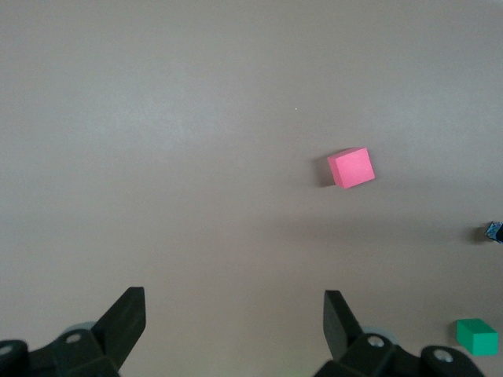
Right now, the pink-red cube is 44.2 centimetres from the gripper tips.
